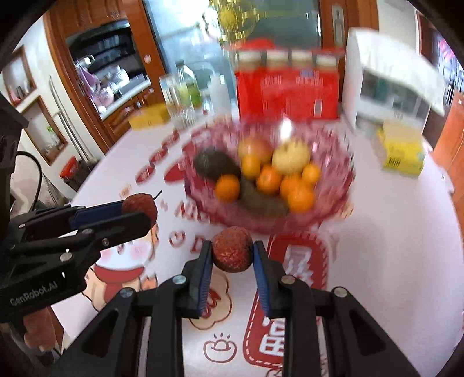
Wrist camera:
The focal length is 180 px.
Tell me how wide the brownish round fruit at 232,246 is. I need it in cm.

2.5 cm

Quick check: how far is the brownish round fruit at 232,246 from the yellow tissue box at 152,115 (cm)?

61.8 cm

